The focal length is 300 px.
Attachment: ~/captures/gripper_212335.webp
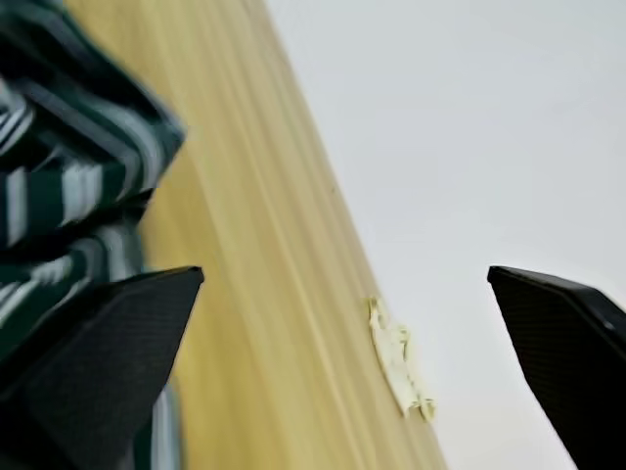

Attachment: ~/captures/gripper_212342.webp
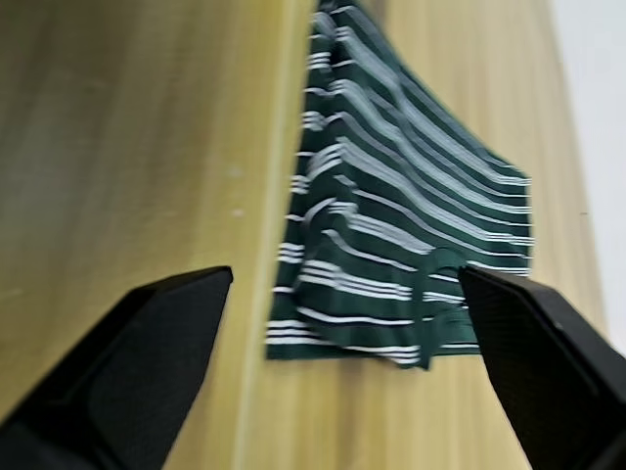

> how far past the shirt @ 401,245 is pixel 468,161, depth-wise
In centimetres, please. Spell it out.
ten centimetres
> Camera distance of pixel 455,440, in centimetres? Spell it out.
twenty-three centimetres
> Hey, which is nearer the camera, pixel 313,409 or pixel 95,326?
pixel 95,326
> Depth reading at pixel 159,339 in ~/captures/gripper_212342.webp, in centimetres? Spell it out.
seven centimetres
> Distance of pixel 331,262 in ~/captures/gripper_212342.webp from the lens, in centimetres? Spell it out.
sixteen centimetres
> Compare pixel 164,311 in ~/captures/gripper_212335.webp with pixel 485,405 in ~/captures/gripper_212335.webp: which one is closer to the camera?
pixel 164,311 in ~/captures/gripper_212335.webp
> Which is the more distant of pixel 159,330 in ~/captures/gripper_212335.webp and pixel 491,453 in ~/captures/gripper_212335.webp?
pixel 491,453 in ~/captures/gripper_212335.webp
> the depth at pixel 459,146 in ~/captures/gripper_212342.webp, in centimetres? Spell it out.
thirty-one centimetres
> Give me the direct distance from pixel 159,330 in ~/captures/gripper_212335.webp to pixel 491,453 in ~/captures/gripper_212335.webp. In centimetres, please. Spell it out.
seventy-five centimetres
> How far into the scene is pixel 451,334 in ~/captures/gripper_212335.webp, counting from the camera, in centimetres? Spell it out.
sixty-five centimetres
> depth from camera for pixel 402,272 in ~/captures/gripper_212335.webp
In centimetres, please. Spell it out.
seventy-one centimetres
